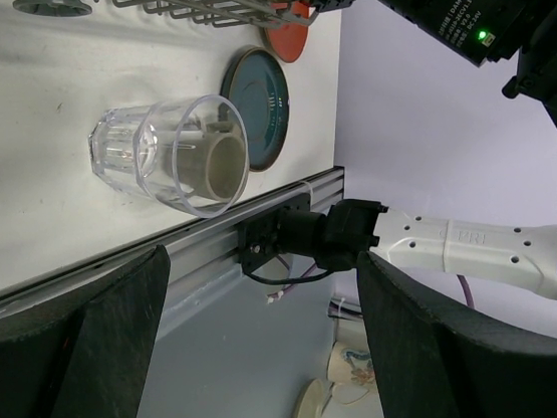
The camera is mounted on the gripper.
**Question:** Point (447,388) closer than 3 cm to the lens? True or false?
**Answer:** false

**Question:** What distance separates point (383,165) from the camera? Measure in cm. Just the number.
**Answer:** 76.4

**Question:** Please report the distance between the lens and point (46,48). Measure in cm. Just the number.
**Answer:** 24.4

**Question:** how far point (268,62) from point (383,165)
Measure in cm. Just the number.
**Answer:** 37.7

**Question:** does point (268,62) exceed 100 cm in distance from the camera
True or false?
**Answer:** false

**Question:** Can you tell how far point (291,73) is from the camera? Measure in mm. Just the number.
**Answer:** 543

